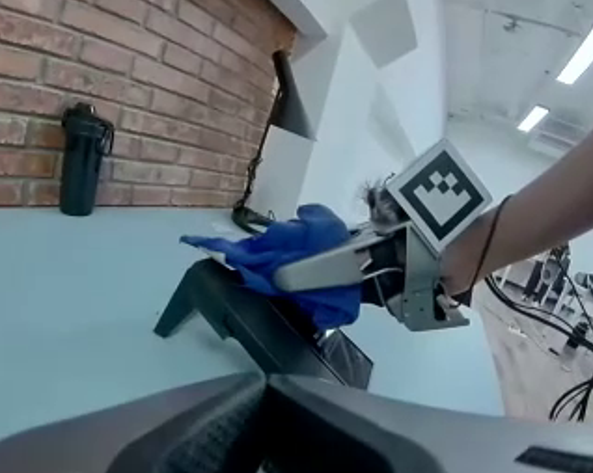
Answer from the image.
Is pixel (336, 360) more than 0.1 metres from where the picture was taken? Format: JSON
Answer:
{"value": true}
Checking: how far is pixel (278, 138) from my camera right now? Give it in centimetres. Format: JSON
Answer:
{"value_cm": 95.4}
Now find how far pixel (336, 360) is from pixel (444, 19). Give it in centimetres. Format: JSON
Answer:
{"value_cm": 427.0}
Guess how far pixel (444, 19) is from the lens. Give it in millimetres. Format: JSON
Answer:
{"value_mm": 2840}
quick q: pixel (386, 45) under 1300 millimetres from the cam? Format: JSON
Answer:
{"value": true}
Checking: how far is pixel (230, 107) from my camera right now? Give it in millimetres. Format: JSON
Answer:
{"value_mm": 771}
